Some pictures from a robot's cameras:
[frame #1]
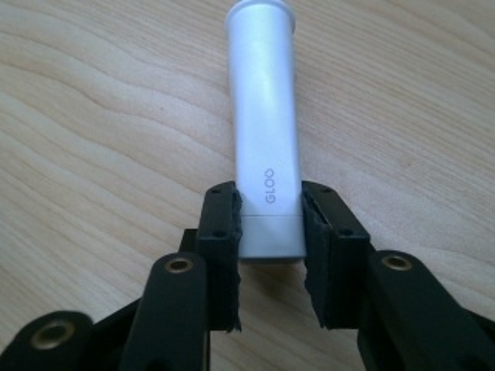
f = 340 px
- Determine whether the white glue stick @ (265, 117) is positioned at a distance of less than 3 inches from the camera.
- No.
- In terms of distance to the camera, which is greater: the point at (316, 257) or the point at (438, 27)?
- The point at (438, 27) is more distant.
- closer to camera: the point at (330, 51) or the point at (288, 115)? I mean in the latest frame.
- Pretty sure it's the point at (288, 115).
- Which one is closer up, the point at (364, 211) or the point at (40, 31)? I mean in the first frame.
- The point at (364, 211) is nearer.
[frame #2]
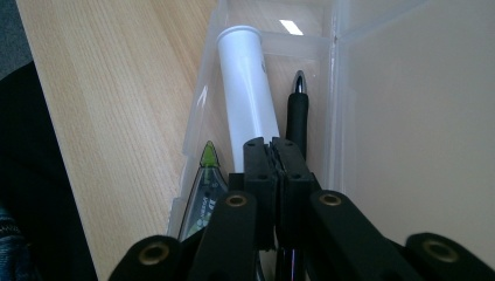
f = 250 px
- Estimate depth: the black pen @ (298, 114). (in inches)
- 5.5 inches.
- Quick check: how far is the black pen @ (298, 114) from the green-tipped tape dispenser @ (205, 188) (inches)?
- About 2.5 inches, straight-line.
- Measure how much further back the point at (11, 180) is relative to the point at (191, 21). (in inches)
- Looks like 1.2 inches.
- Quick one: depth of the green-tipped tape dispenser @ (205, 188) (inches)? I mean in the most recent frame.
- It's 5.2 inches away.
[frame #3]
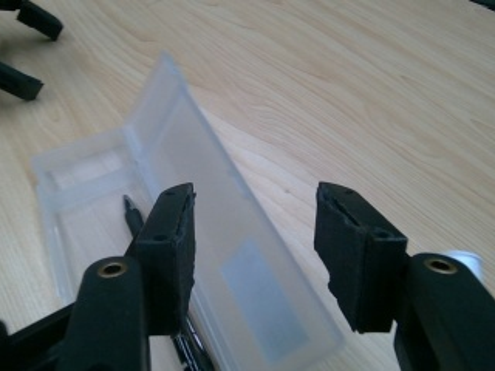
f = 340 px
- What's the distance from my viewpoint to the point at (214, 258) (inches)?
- Its depth is about 8.9 inches.
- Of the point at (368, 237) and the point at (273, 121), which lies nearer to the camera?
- The nearer one is the point at (368, 237).
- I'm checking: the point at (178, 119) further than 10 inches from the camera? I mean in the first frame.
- No.
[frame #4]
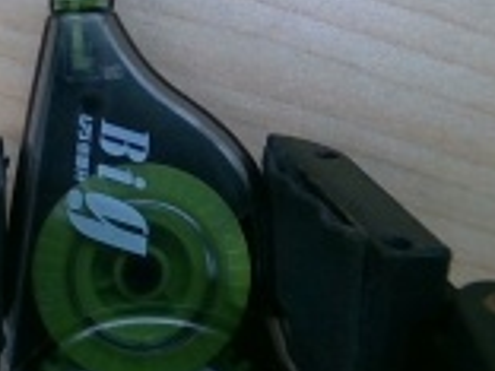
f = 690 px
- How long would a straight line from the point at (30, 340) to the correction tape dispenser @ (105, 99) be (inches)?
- Best guess: 1.2 inches.
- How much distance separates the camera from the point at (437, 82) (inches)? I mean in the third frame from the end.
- Roughly 6.1 inches.
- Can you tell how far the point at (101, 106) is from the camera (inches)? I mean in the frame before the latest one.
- Estimated at 11.9 inches.
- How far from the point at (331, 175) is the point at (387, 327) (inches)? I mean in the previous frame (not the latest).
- They're about 7.8 inches apart.
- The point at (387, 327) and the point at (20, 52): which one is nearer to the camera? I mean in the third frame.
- Looks like the point at (387, 327).
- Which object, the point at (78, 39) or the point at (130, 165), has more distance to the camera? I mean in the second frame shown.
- Farther: the point at (78, 39)
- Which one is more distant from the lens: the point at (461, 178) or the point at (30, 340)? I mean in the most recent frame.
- The point at (461, 178) is the more distant one.
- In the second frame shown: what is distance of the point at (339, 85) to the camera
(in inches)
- 6.1 inches.
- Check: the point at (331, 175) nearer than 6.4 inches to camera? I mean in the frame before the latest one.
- No.
